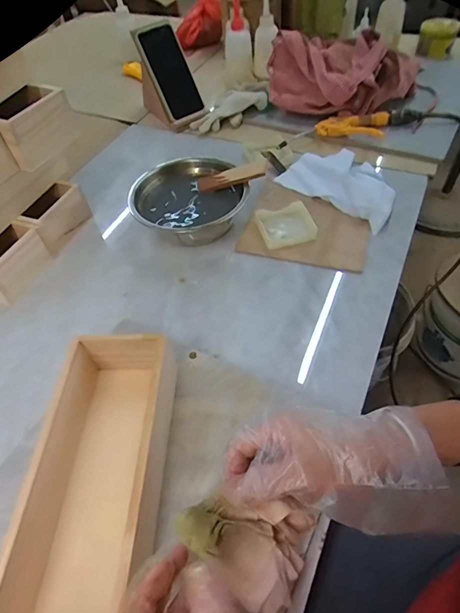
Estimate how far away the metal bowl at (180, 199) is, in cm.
59.5
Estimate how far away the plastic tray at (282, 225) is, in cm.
58.0
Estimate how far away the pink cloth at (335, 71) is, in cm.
76.5
